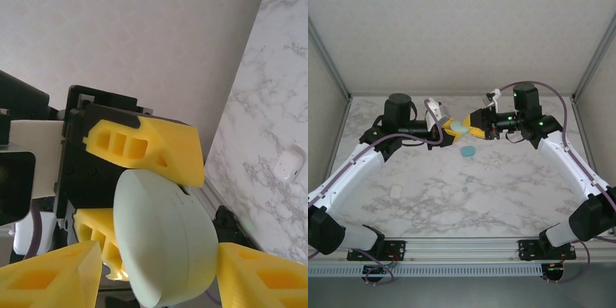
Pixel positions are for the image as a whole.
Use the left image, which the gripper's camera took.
I need the length of the white case @ [290, 164]. Measure in inches.
=> 2.4
